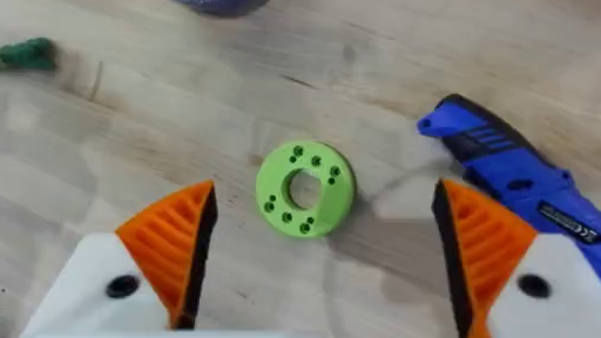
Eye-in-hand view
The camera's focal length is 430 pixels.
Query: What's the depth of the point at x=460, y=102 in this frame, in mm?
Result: 337 millimetres.
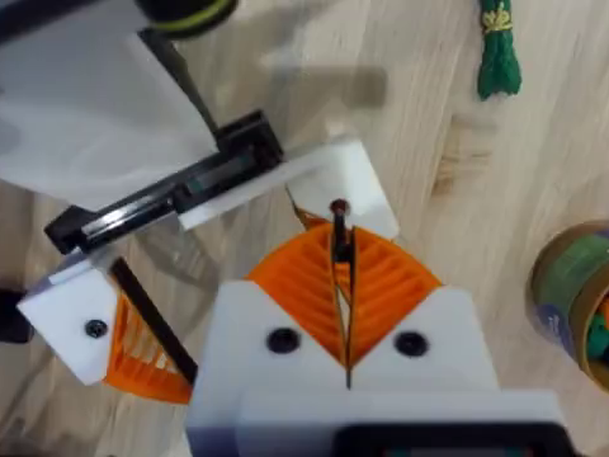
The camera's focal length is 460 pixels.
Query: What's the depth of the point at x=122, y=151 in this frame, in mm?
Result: 156 millimetres.
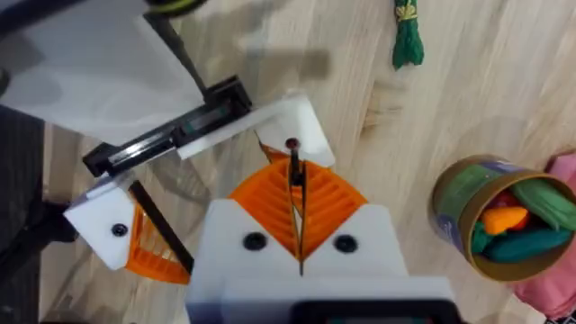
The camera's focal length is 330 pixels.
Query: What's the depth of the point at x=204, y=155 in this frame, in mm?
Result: 398 millimetres.
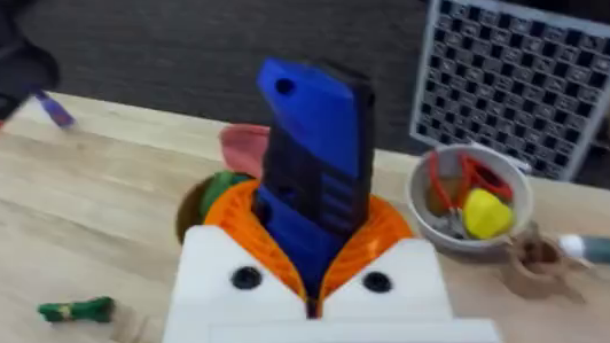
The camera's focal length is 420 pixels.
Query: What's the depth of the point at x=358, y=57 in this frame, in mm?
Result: 2330 millimetres.
